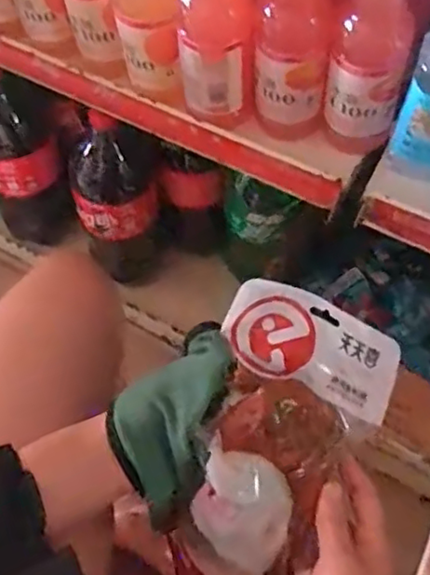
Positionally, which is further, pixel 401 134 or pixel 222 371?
pixel 401 134

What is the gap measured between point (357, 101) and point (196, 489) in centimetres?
32.7

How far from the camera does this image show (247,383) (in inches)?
17.11

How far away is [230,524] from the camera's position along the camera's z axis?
1.438 feet

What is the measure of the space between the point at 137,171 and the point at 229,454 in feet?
1.46

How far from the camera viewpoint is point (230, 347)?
44.0 cm

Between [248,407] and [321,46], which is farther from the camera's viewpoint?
[321,46]

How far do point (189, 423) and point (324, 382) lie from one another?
0.10 m

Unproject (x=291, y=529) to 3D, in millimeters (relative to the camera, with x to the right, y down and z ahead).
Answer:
(53, 165, 442)

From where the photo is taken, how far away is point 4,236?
94.6cm

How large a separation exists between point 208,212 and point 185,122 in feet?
0.84

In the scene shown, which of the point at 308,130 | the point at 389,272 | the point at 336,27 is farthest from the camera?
the point at 389,272

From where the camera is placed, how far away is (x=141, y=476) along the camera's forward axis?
44.5cm

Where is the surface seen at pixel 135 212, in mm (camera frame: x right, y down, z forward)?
(-96, -92, 763)

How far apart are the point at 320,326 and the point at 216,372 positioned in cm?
8.1

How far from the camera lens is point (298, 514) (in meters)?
0.44

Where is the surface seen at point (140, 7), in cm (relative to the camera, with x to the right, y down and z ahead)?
(-6.7, -24.8, 54.6)

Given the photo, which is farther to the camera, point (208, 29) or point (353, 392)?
point (208, 29)

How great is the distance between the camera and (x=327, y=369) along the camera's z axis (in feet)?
1.47

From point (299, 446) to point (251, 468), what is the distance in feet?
0.12

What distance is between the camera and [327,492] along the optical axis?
17.11 inches

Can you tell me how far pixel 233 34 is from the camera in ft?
1.65

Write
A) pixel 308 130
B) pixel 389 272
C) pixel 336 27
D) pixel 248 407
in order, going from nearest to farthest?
pixel 248 407
pixel 336 27
pixel 308 130
pixel 389 272
